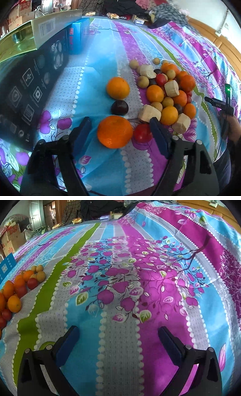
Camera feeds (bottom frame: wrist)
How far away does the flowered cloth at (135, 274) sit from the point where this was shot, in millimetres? 144 millimetres
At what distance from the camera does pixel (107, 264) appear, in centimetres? 17.8 centimetres
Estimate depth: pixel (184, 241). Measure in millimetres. 211 millimetres
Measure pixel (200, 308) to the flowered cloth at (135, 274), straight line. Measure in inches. 5.2 inches
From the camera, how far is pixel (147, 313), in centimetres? 11.4 centimetres
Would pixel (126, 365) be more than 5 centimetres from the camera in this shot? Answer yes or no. yes
